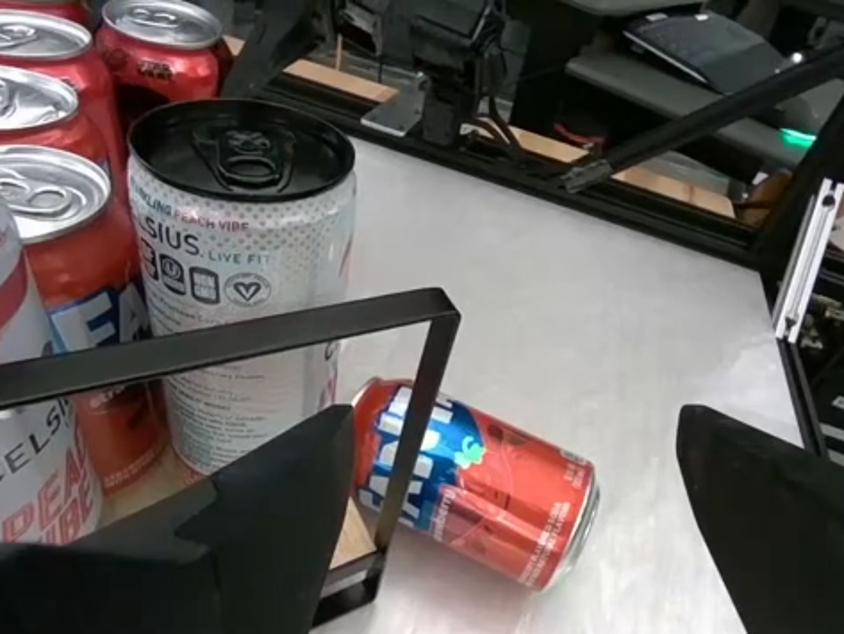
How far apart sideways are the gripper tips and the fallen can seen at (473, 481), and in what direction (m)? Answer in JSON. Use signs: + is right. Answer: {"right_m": -0.005}
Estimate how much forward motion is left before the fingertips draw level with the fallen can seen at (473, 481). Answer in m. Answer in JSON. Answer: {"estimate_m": 0.119}
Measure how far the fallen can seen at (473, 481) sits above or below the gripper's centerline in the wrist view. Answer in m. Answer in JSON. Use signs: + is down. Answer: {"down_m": 0.094}
